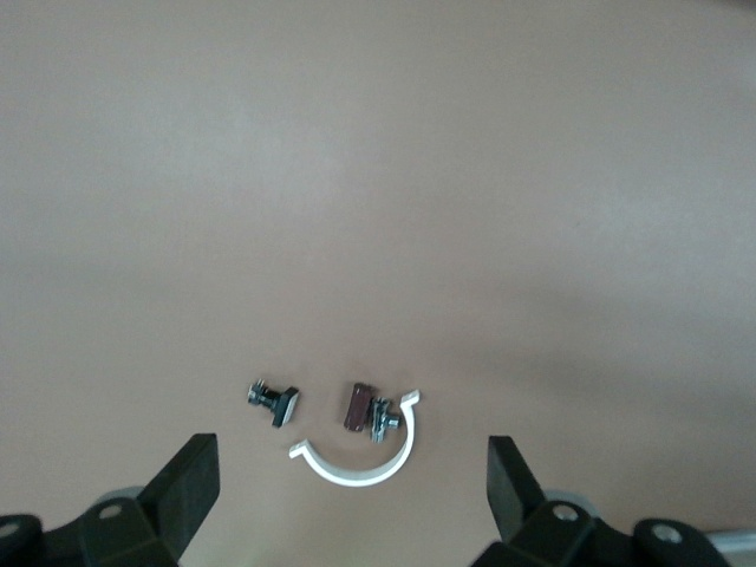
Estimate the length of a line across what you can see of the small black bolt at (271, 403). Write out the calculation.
Physical size ≈ 6.5 cm
Endpoints: (249, 398), (293, 409)
Size in the image = √((293 - 249)² + (409 - 398)²) = 45 px
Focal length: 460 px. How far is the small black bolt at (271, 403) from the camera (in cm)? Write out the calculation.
Depth = focal length × physical size / size in the image = 460 × 6.5 / 45 = 66.4 cm
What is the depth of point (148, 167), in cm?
60.0
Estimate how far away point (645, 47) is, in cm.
55.1
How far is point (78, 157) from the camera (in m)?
0.601
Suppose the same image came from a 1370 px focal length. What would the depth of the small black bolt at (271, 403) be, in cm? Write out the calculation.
Depth = focal length × physical size / size in the image = 1370 × 6.5 / 45 = 197.9 cm
